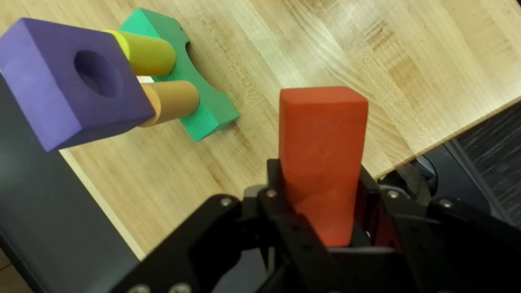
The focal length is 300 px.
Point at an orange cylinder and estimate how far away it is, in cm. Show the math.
Pixel: (176, 99)
Edges: (166, 82), (169, 121)
Size in the image = sqrt((169 - 166)^2 + (121 - 82)^2) = 39 px
True size: about 3.6 cm
Distance = focal length * true size / size in the image = 300 * 3.6 / 39 = 27.7 cm
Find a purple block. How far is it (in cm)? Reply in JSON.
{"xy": [61, 81], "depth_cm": 18.1}
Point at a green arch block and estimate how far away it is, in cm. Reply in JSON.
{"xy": [209, 97], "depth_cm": 34.0}
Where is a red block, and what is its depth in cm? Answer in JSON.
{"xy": [321, 138], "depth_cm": 13.6}
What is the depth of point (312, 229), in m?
0.095
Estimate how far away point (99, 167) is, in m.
0.475
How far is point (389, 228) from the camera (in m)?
0.104
